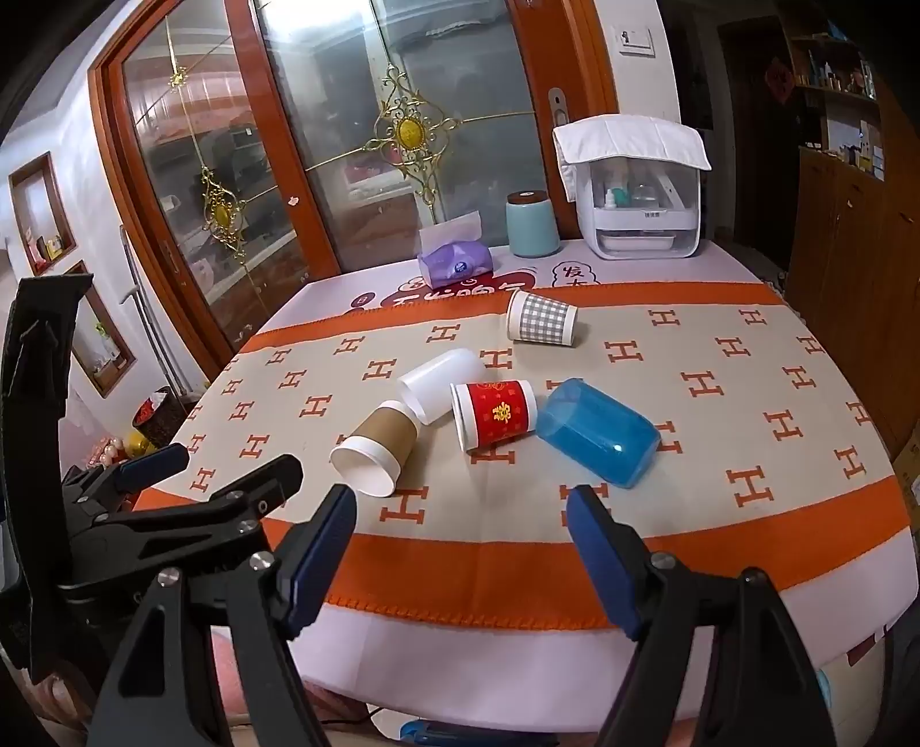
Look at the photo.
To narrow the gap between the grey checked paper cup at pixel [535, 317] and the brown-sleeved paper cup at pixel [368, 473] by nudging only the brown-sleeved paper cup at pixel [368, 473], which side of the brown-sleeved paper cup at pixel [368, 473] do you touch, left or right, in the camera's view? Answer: Left.
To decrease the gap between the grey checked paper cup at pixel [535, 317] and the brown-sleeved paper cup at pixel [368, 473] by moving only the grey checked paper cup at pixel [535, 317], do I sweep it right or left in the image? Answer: Left.
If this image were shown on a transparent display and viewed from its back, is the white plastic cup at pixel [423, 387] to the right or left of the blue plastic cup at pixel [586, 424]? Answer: Right.
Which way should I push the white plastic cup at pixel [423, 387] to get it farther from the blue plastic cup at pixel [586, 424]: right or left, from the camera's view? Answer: Left.
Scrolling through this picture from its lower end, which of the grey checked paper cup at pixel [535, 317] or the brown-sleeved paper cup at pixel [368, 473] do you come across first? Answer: The brown-sleeved paper cup.
